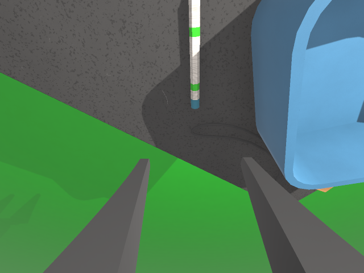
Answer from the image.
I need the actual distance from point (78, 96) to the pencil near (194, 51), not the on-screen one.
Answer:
15.1 cm
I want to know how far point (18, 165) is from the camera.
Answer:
128.7 cm
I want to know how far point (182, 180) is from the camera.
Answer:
136.5 cm
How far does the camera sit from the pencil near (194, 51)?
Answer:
18.0 cm
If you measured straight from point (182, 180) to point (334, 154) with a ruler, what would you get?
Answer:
121.3 cm
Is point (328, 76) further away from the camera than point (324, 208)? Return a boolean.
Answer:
False
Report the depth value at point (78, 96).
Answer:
22.1 cm
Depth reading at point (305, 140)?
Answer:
23.5 cm
